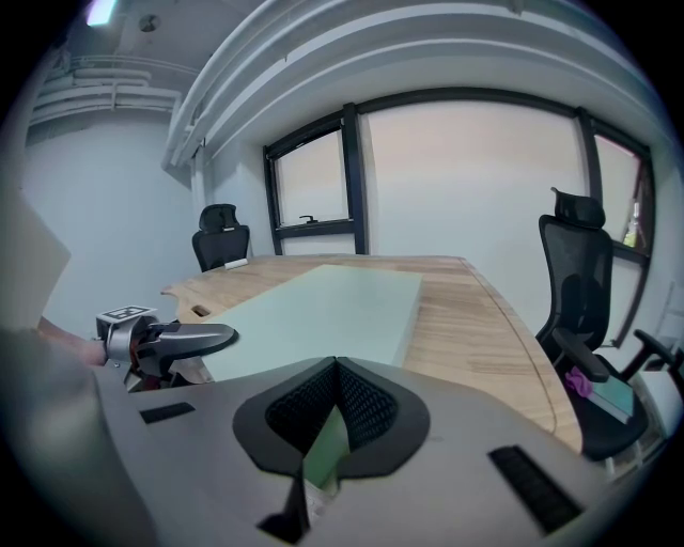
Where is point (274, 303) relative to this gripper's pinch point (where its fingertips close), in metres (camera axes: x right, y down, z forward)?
(-0.087, -0.013, 0.116)

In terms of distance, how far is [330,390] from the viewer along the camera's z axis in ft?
0.315

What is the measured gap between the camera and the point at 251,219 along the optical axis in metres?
1.353

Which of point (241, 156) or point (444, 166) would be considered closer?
point (444, 166)

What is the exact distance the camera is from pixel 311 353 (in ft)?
0.462

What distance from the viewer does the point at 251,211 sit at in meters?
1.337

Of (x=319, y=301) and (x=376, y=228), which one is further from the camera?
(x=376, y=228)

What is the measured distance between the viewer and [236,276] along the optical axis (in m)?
0.687

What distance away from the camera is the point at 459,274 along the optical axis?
1.464 feet

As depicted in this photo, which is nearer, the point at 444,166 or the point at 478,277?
the point at 478,277

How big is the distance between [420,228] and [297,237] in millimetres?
1063

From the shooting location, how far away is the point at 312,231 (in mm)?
1359

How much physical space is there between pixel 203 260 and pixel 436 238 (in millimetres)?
1627

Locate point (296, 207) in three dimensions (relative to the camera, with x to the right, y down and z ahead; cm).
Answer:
(-39.8, -63.9, 141.1)

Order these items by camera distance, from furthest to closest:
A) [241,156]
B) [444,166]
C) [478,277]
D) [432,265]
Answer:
[241,156] > [444,166] > [432,265] > [478,277]

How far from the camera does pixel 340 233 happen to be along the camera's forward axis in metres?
1.233

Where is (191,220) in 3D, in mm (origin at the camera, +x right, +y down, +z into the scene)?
(-1811, -688, 1522)

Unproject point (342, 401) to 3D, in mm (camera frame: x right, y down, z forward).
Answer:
(2, 85, 95)

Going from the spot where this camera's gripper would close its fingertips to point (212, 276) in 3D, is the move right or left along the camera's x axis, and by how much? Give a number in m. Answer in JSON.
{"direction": "left", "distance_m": 0.695}

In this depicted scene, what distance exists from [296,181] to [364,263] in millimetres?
1143

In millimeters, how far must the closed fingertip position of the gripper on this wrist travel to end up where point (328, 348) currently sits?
41

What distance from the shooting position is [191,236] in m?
1.559

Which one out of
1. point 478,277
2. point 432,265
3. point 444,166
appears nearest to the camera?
point 478,277

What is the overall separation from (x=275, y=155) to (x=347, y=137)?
800 mm

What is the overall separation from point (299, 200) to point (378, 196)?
2.368ft

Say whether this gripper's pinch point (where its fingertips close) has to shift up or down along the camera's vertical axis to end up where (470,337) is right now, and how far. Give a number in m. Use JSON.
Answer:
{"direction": "down", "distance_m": 0.038}

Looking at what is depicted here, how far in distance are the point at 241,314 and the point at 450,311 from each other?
0.349 metres
